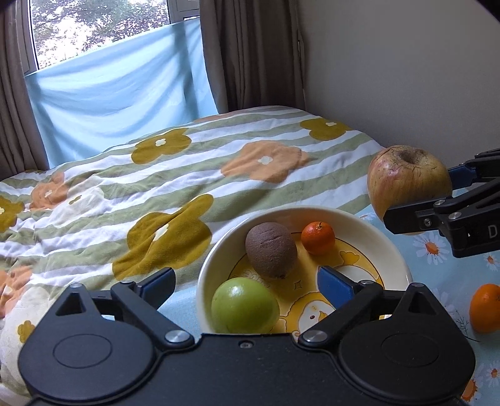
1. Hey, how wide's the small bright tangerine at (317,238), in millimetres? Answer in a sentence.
To grasp the small bright tangerine at (317,238), the gripper must open about 37 mm.
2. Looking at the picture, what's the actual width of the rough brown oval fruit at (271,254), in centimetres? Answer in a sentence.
The real-world width of the rough brown oval fruit at (271,254) is close to 4.7 cm.
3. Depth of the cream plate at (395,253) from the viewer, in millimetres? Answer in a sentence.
Measured from the camera, the cream plate at (395,253) is 197 mm away.
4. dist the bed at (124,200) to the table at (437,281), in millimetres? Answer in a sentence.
A straight line from the bed at (124,200) to the table at (437,281) would be 799 mm long.
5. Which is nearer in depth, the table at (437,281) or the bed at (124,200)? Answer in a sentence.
Between the table at (437,281) and the bed at (124,200), the one closer to the camera is the table.
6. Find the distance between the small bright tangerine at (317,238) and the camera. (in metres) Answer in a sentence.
Looking through the camera, the small bright tangerine at (317,238) is about 0.231 m away.
